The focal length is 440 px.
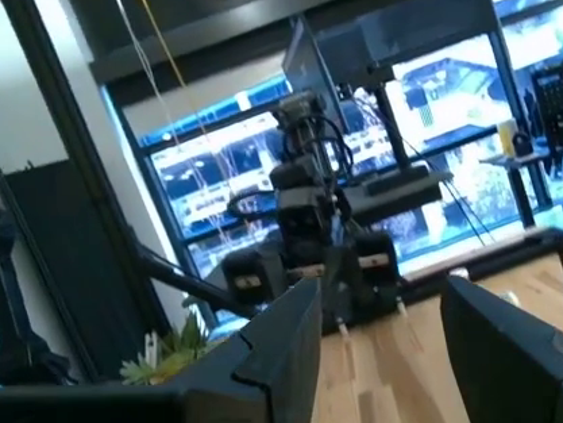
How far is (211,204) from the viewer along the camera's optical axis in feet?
12.378

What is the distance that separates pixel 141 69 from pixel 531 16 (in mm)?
3103

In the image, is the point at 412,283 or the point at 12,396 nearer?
the point at 12,396

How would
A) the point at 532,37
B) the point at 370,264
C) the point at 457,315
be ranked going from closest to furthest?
the point at 457,315
the point at 370,264
the point at 532,37

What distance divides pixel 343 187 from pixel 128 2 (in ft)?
11.652

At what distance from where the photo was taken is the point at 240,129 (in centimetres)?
363.7

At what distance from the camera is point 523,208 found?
8.825 feet

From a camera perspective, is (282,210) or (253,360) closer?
(253,360)

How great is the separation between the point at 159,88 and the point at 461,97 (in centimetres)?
240.5

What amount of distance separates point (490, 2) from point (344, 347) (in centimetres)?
351.6

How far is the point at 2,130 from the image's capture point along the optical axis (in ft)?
9.971

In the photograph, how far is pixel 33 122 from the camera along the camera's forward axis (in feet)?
10.187

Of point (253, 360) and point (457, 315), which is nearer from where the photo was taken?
point (253, 360)

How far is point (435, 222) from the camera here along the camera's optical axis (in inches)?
135.99

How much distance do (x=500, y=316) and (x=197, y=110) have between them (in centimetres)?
372.2

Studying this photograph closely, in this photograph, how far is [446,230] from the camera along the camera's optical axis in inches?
136.15

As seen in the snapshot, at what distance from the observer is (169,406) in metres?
0.036

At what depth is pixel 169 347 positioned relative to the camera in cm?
73.4

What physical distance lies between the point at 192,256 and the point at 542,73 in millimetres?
2925

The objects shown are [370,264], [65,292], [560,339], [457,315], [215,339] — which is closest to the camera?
[560,339]

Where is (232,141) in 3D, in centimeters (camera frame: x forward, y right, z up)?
(365.9, -37.6, 56.9)

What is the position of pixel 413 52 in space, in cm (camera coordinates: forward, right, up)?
(336.2, 105.0, 126.3)

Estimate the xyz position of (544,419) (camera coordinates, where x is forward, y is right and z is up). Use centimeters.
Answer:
(5.7, 3.7, -3.0)
